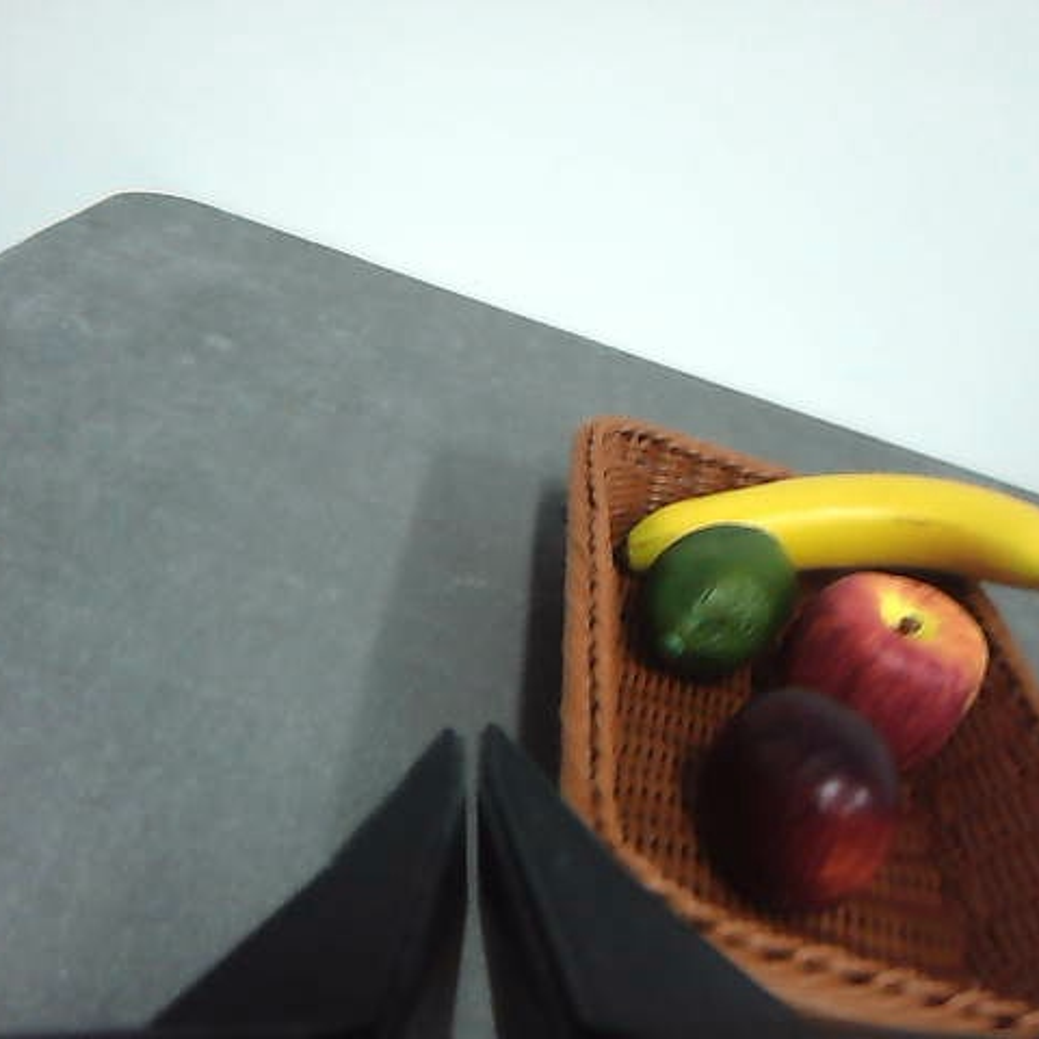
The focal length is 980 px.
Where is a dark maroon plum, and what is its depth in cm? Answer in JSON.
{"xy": [806, 793], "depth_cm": 29.5}
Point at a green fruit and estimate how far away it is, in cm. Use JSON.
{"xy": [721, 592], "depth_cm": 38.1}
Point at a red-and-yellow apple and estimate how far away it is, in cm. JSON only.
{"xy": [890, 654], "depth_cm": 35.3}
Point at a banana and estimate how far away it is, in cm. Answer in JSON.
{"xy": [866, 522], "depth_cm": 44.0}
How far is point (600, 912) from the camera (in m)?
0.080
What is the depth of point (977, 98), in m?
0.637
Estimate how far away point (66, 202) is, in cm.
71.6
